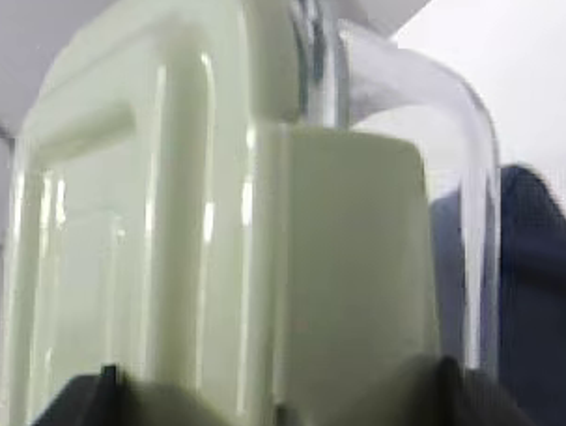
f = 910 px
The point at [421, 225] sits 11.5cm from the camera.
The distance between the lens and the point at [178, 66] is 11.9cm.
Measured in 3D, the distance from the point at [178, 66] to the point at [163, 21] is 1.4cm.
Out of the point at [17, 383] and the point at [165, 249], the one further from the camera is the point at [17, 383].
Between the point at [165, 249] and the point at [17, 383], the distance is 6.9cm.
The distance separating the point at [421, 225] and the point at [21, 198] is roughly 8.9cm.
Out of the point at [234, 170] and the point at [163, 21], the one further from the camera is the point at [163, 21].
